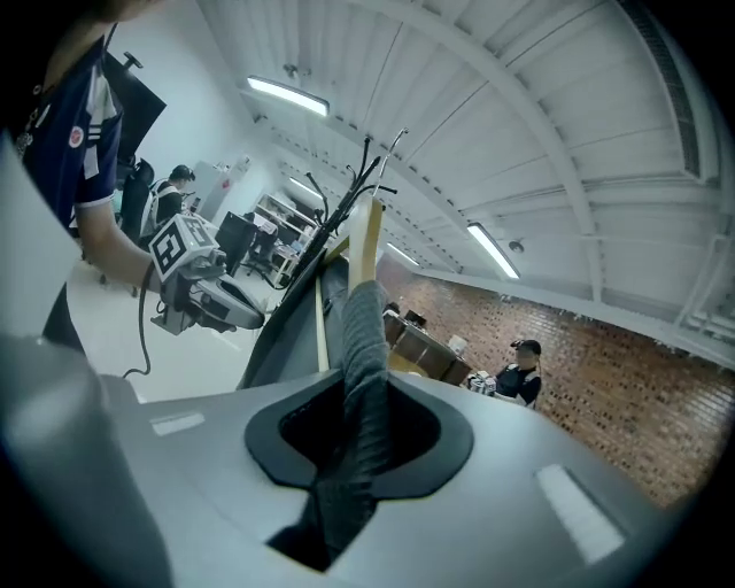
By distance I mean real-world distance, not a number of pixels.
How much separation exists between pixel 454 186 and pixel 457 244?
156.3cm

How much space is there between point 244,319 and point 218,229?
9.529 ft

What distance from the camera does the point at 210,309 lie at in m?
0.18

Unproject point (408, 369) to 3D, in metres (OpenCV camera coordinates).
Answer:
(0.424, 0.829, 1.655)

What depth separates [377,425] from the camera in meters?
0.07

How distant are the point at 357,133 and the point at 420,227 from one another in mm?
2321

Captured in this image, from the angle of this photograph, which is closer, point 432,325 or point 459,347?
point 459,347

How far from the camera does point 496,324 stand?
2.58m

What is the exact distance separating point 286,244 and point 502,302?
504.0 centimetres

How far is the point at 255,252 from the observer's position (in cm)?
325.4

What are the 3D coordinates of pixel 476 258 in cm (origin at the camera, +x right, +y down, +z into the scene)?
(229.6, -61.8, 327.3)

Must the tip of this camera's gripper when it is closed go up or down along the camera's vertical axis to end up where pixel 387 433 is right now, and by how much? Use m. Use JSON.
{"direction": "down", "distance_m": 0.022}

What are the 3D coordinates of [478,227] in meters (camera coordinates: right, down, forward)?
(1.280, -0.694, 1.735)

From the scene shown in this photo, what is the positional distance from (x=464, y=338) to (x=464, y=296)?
101.5 cm

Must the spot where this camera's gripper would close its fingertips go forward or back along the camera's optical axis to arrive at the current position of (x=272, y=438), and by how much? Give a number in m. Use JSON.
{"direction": "back", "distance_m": 0.052}

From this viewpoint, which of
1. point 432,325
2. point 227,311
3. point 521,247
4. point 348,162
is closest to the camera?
point 227,311

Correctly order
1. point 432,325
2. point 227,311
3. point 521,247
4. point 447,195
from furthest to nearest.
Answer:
point 432,325
point 447,195
point 521,247
point 227,311

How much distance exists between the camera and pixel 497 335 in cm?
245.1

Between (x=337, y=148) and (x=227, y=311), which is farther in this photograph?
(x=337, y=148)

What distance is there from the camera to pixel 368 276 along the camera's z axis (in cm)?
10.9

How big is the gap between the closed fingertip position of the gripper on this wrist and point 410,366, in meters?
1.89

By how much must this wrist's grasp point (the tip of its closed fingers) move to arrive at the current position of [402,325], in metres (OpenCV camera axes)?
(0.463, 0.423, 2.055)

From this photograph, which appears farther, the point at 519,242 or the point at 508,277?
the point at 508,277

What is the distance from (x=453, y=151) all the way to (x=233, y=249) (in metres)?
3.25

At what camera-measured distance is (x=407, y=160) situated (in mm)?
1959

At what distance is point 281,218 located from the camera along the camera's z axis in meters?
4.21

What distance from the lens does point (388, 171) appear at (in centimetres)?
240.0
